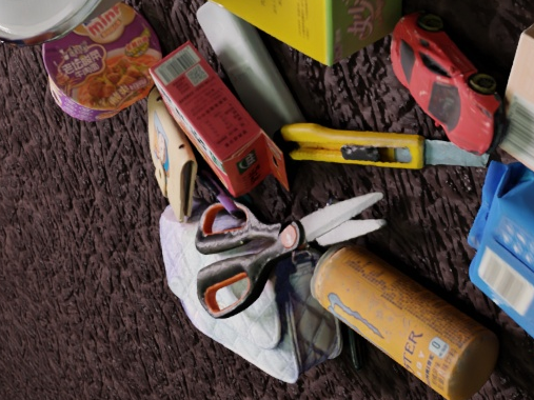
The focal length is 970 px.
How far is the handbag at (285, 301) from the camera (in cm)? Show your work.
Edges: (158, 227), (342, 348)
Real span ≈ 20.5 cm
Apparent span = sqrt((342 - 158)^2 + (348 - 227)^2) = 220 px
Distance = focal length * real span / apparent span = 970 * 20.5 / 220 = 90.4 cm
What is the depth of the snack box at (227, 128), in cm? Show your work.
Edges: (175, 48), (287, 189)
Real span ≈ 15.1 cm
Apparent span = sqrt((287 - 175)^2 + (189 - 48)^2) = 180 px
Distance = focal length * real span / apparent span = 970 * 15.1 / 180 = 81.4 cm
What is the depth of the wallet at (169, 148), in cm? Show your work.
Edges: (155, 89), (182, 222)
Real span ≈ 13.1 cm
Apparent span = sqrt((182 - 155)^2 + (222 - 89)^2) = 136 px
Distance = focal length * real span / apparent span = 970 * 13.1 / 136 = 93.4 cm
